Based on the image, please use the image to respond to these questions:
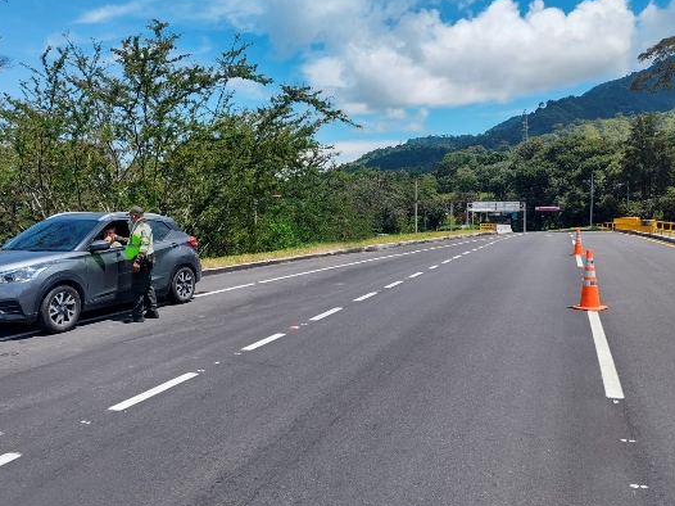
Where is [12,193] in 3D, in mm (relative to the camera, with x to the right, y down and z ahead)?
(-9240, -1694, 17502)

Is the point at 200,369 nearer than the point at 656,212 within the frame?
Yes

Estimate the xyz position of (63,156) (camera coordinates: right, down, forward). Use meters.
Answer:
(-7.27, -2.57, 16.36)

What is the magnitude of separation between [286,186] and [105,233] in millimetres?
17786

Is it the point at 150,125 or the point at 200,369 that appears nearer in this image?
the point at 200,369

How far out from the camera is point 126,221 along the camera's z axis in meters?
10.1

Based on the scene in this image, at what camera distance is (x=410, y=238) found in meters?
42.6

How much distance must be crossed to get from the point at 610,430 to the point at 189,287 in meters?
8.03

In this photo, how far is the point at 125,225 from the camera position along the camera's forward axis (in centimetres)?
1006

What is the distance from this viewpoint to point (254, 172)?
21434 millimetres

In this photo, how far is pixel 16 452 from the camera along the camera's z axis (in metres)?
4.27

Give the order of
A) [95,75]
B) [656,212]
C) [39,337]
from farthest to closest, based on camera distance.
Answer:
[656,212]
[95,75]
[39,337]

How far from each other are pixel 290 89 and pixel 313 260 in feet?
22.4

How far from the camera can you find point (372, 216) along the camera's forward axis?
47.5 metres

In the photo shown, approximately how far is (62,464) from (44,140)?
14101 mm

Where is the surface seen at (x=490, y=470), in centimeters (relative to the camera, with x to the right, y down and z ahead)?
(98, 138, 409)

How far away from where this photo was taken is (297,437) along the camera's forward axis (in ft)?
15.2

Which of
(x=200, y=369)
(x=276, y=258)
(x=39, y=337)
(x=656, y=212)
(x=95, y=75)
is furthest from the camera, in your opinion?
(x=656, y=212)

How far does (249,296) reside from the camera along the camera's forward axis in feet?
40.3

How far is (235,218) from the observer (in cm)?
2215

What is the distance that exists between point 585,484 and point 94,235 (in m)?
7.65

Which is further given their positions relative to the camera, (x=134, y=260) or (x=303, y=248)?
(x=303, y=248)

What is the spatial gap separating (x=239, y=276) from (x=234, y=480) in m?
12.4
